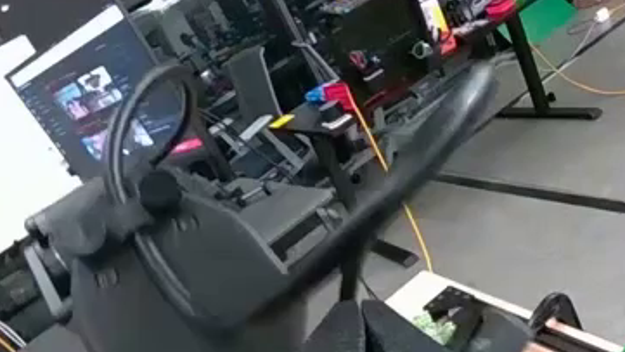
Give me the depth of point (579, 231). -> About 2.31 m.
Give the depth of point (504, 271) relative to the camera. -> About 2.31 m.
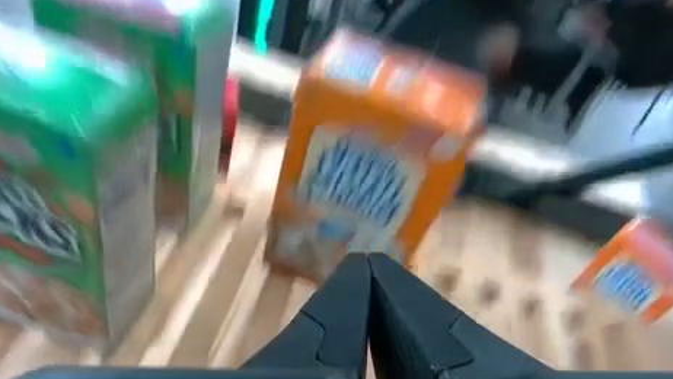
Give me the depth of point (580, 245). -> About 0.60 m.
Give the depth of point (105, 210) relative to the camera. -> About 0.15 m.
